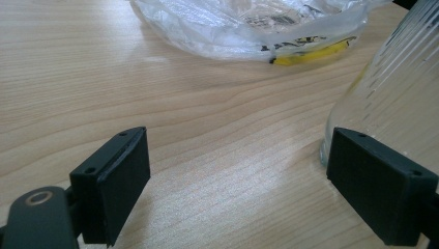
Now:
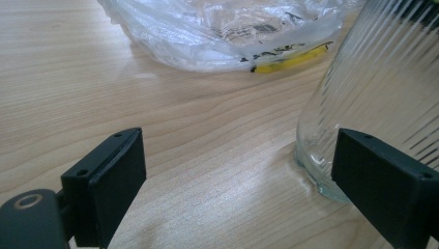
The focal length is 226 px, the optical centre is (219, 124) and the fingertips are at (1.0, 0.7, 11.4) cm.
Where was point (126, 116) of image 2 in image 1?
[136, 101]
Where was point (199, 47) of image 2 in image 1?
[220, 29]
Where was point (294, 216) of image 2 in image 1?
[322, 223]
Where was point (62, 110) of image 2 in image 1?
[65, 90]
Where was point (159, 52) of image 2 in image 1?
[174, 35]
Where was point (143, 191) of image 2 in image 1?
[154, 186]
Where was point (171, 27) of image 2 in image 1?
[190, 5]
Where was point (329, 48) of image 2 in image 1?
[350, 44]
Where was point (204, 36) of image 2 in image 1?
[226, 18]
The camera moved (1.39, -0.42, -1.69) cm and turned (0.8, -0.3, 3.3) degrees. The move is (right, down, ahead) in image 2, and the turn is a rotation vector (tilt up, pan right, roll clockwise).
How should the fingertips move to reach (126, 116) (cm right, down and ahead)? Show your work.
Match in image 1: (136, 101)
Lens distortion: small
With the camera's turn undone = (136, 101) rotated by (-0.8, 0.3, -3.3) degrees = (136, 109)
Parallax in x = 136 - 126 = 10 px
Pixels from centre = 136 - 219 = -83 px
Depth = (focal length * move right - pixels from centre * move ahead) / parallax = (226 * 1.39 - (-83) * (-1.69)) / 10 = (314.14 - 140.27) / 10 = 173.87 / 10 = 17.4 cm
Right of the camera = (x - centre x) * depth / focal length = (126 - 219) * 17.4 / 226 = -7.2 cm
Down from the camera = (y - centre y) * depth / focal length = (116 - 124) * 17.4 / 226 = -0.6 cm
From the fingertips = (right, down, depth) - fingertips = (-7.2, -0.6, 17.4) - (1.0, 0.7, 11.4) = (-8.2, -1.3, 6.0) cm
Is that point where the fingertips would close? no
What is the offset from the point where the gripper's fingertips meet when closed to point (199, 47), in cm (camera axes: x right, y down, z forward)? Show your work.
Match in image 1: (220, 29)
Lens distortion: small
With the camera's turn undone = (220, 29) rotated by (-0.8, 0.3, -3.3) degrees = (216, 33)
Parallax in x = 216 - 199 = 17 px
Pixels from centre = 216 - 219 = -3 px
Depth = (focal length * move right - pixels from centre * move ahead) / parallax = (226 * 1.39 - (-3) * (-1.69)) / 17 = (314.14 - 5.07) / 17 = 309.07 / 17 = 18.2 cm
Right of the camera = (x - centre x) * depth / focal length = (199 - 219) * 18.2 / 226 = -1.6 cm
Down from the camera = (y - centre y) * depth / focal length = (47 - 124) * 18.2 / 226 = -6.2 cm
From the fingertips = (right, down, depth) - fingertips = (-1.6, -6.2, 18.2) - (1.0, 0.7, 11.4) = (-2.6, -6.9, 6.8) cm
Is that point where the fingertips would close? no
